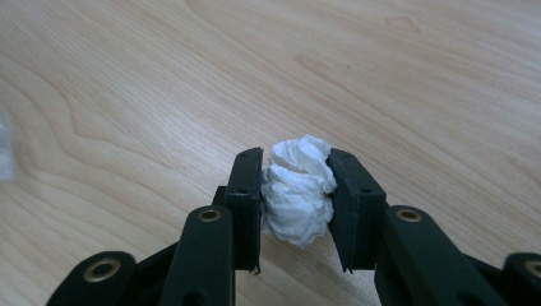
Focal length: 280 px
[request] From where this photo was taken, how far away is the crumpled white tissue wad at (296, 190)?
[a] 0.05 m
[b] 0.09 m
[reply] b
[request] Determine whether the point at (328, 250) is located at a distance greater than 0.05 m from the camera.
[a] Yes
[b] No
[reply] a
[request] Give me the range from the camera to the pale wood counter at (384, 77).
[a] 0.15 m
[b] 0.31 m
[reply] a
